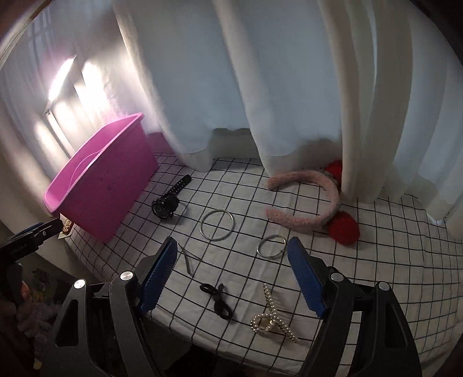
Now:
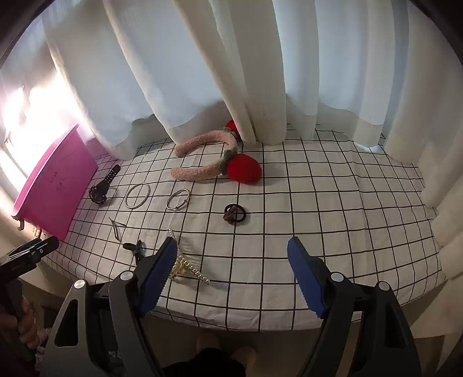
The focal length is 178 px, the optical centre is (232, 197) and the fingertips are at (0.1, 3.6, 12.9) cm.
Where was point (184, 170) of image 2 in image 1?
[284, 214]
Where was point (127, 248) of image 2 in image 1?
[206, 290]
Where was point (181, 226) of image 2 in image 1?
[274, 279]
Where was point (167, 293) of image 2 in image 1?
[248, 344]
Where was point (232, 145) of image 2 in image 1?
[335, 197]
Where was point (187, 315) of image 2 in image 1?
[262, 364]
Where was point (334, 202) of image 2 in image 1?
[404, 275]
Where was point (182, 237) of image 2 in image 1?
[274, 291]
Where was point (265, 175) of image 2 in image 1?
[359, 238]
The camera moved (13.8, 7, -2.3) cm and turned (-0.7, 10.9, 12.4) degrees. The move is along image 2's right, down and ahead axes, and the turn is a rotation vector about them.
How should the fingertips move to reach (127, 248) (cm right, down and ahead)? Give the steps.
In image 1: (206, 290)
Lens distortion: too large to triangulate
Depth ≈ 28.3 cm
Right of the camera ≈ -19.9 cm
Down from the camera ≈ 9.4 cm
Offset = (right, down, depth) − fingertips = (-19.9, 9.4, 28.3) − (0.1, 3.6, 12.9) = (-20.0, 5.8, 15.4) cm
Between the fingers? no
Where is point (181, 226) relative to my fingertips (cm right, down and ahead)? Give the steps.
In image 1: (274, 279)
Lens distortion: too large to triangulate
Depth ≈ 30.9 cm
Right of the camera ≈ -9.2 cm
Down from the camera ≈ 5.2 cm
Offset = (right, down, depth) − fingertips = (-9.2, 5.2, 30.9) − (0.1, 3.6, 12.9) = (-9.3, 1.6, 18.0) cm
Between the fingers? no
